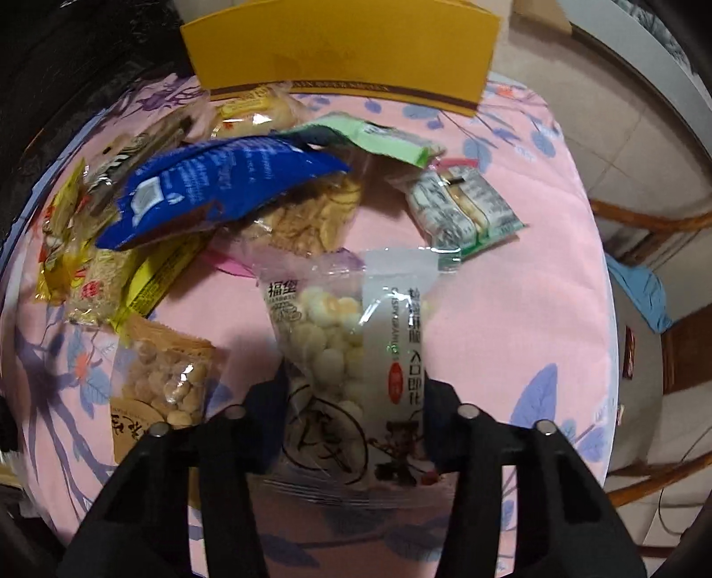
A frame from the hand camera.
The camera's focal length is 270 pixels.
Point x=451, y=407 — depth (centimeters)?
About 8.0 centimeters from the camera.
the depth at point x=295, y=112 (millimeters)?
Maybe 175 millimeters.
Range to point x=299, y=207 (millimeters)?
I'd say 132 millimeters.
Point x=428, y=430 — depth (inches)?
It's about 3.0 inches away.
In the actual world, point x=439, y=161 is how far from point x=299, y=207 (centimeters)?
It's about 10.1 centimeters.
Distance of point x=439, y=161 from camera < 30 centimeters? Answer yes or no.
Yes
